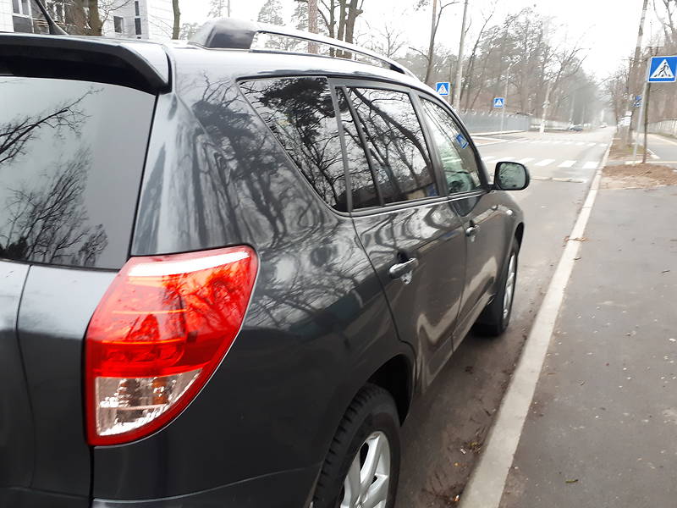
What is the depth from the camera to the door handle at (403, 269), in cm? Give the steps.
Opposite edges: (414, 257), (403, 283)
Actual size parallel to the image plane ≈ 8.6 cm
Size in pixels = √((414 − 403)² + (283 − 257)²) = 28 px
Focal length ≈ 530 px
Depth = focal length × actual size ÷ size in pixels = 530 × 8.6 ÷ 28 = 162.8 cm
